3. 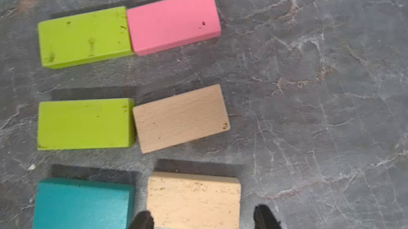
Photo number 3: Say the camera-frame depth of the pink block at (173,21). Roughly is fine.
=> ~18 centimetres
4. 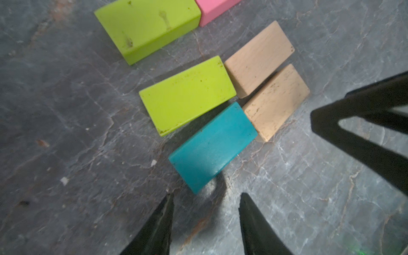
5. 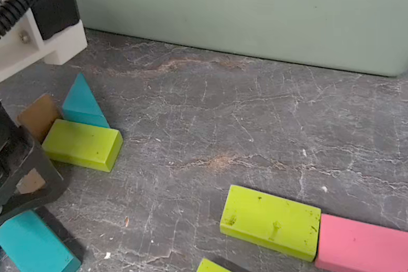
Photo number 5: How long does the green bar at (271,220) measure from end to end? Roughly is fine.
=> ~6 centimetres
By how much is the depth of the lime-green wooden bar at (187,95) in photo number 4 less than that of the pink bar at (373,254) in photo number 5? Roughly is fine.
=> 11 centimetres
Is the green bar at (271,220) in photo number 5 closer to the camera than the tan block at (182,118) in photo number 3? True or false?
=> False
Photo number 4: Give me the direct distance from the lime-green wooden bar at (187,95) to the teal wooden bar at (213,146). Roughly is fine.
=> ~4 centimetres
